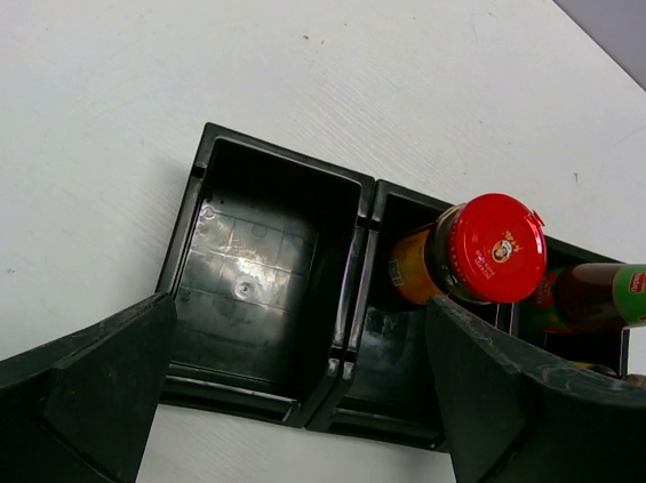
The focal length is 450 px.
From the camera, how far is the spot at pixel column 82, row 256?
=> 12.4 in
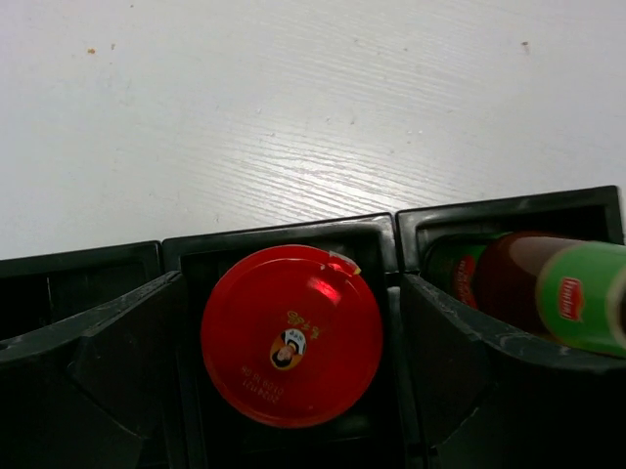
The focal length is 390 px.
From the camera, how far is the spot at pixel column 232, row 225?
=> 10.8 in
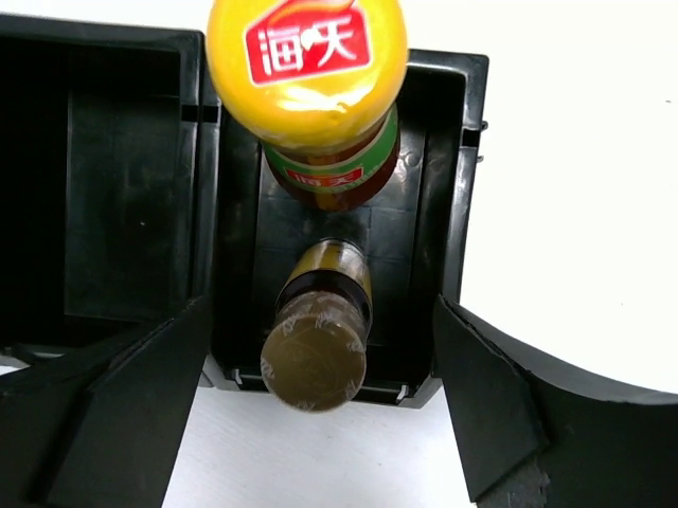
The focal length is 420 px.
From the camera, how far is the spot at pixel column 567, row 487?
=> 2.6 in
